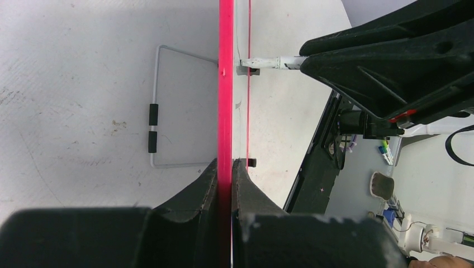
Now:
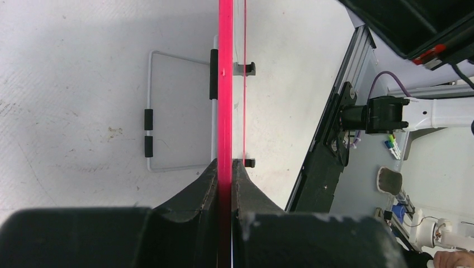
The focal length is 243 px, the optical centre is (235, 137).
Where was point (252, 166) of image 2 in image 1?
[254, 165]
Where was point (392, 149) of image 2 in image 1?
[385, 155]
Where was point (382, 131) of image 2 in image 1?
[379, 137]
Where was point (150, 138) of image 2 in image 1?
[154, 133]
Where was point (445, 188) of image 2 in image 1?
[431, 195]
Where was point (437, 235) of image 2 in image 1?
[425, 240]
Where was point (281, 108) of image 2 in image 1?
[283, 109]
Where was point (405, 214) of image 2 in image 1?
[395, 219]
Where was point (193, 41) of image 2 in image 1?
[199, 38]
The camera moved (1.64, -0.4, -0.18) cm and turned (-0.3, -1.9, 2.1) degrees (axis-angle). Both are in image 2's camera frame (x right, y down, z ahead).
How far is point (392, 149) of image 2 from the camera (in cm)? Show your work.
Match in image 1: (385, 155)
Lens distortion: small
Without the rotation = (385, 155) rotated by (0.3, 1.9, -2.1) degrees = (397, 148)
Parallax in x = 397 - 392 = 5 px, too small to triangulate
Depth by eye ≈ 88.3 cm
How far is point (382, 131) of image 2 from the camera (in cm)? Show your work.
Match in image 1: (379, 137)
Lens distortion: small
Without the rotation = (379, 137) rotated by (0.3, 1.9, -2.1) degrees = (390, 130)
Parallax in x = 390 - 382 = 8 px, too small to triangulate
Depth by eye ≈ 52.0 cm
